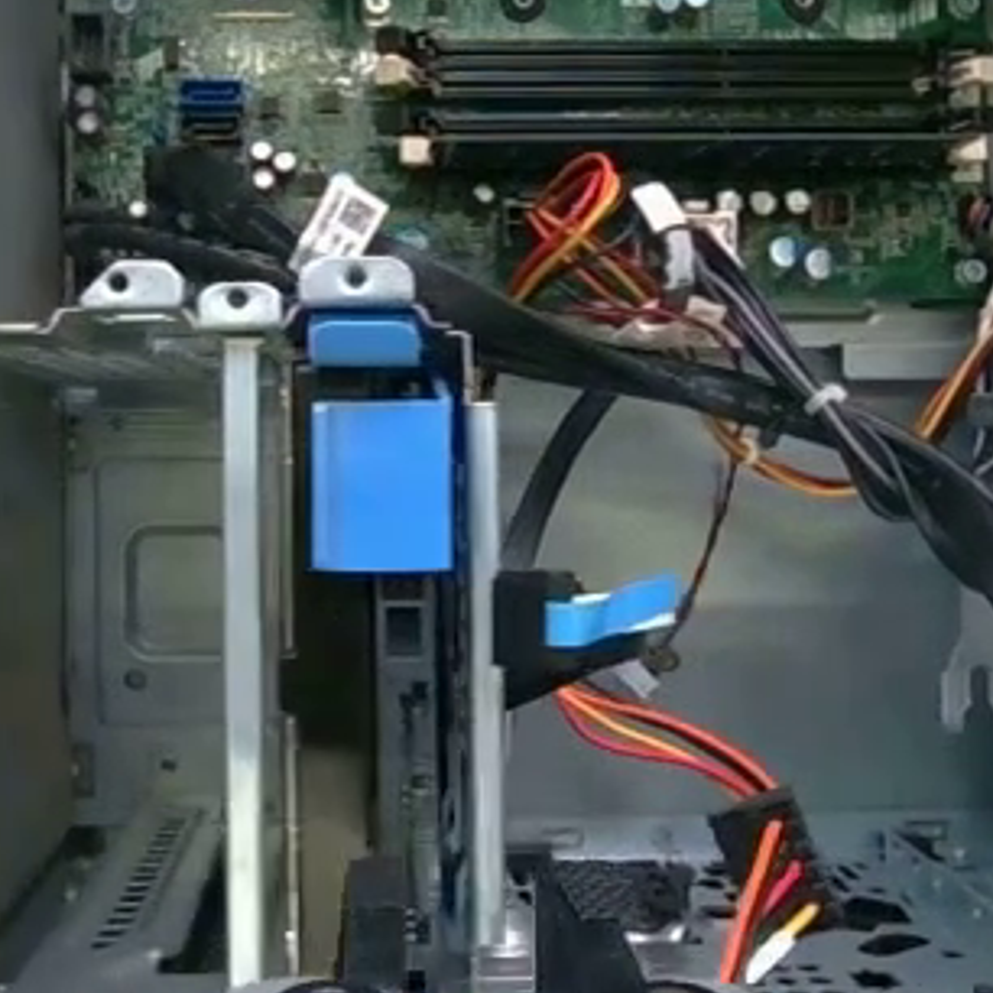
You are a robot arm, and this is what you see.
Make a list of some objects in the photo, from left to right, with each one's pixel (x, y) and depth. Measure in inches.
metal drive bracket: [147, 287]; 7.6 in
metal drive bracket: [245, 316]; 7.6 in
metal drive bracket: [329, 280]; 7.6 in
blue plastic latch: [371, 342]; 7.5 in
blue plastic latch: [384, 475]; 7.7 in
black RAM slot: [439, 53]; 13.0 in
black RAM slot: [478, 144]; 12.2 in
blue plastic latch: [634, 605]; 7.3 in
black RAM slot: [894, 76]; 13.1 in

